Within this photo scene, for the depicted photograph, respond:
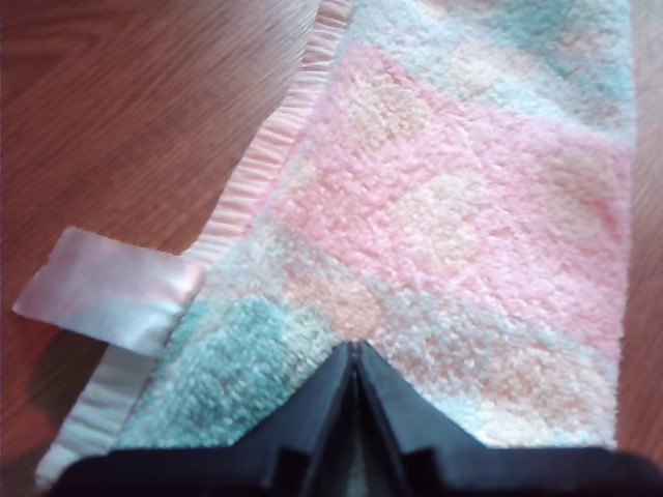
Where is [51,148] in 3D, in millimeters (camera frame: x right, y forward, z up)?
(-100, 163, 37)

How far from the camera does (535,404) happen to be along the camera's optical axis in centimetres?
13.1

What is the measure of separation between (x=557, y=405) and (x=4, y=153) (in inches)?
7.61

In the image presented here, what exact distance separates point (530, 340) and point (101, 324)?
0.396ft

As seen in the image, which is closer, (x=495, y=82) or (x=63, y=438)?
(x=63, y=438)

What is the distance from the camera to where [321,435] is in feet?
0.27

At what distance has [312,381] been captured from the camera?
0.347 feet

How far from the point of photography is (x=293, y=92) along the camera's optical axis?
7.33 inches

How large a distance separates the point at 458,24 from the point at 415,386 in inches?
5.92

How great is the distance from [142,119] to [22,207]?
5.0cm

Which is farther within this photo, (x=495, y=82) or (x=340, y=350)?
(x=495, y=82)

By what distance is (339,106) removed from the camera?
17.6cm

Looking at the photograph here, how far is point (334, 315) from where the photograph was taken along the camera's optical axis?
13.7 centimetres

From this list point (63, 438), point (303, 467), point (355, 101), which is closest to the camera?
point (303, 467)

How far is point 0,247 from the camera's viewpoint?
0.14 metres

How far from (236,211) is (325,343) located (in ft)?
0.18

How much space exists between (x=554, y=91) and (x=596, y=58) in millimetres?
29

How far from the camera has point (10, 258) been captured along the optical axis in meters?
0.14

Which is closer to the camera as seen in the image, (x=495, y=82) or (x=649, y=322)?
(x=649, y=322)

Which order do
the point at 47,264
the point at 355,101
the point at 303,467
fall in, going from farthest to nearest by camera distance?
the point at 355,101 > the point at 47,264 > the point at 303,467

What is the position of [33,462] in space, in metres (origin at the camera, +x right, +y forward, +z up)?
(-0.078, 0.120, -0.053)

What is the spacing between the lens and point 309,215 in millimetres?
151

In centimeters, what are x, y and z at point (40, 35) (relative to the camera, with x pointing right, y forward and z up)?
(-11.9, 18.7, 8.7)
